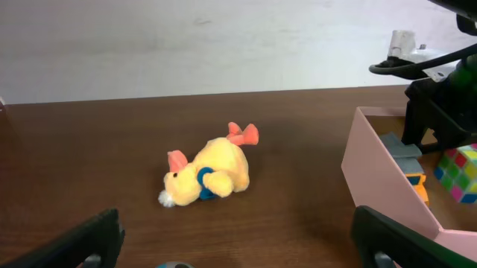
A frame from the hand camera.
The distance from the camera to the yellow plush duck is 0.296 metres.
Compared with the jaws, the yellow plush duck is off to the left.
